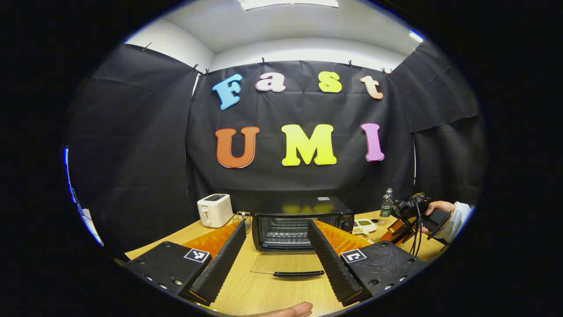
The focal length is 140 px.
<question>What's farther from the viewpoint: point (381, 124) or the black electric oven at (302, 223)?</question>
<answer>Point (381, 124)</answer>
<question>Pick the nearer of point (310, 237) and point (387, 114).</question>
<answer>Point (310, 237)</answer>
<question>which one is more distant point (165, 192) or point (385, 170)</question>
<answer>Point (385, 170)</answer>
<question>How far away from the viewer does point (383, 157) sit?</question>
<answer>75.3 cm</answer>
<question>What's the depth of point (224, 122) in this frame?</question>
<answer>88.6 cm</answer>
<question>Kindly provide the distance between point (165, 192) and the black electric oven at (302, 223).</question>
<answer>82.5 cm</answer>
<question>Report the point-to-point distance between point (310, 237) and point (387, 114).</question>
<answer>107.5 cm</answer>
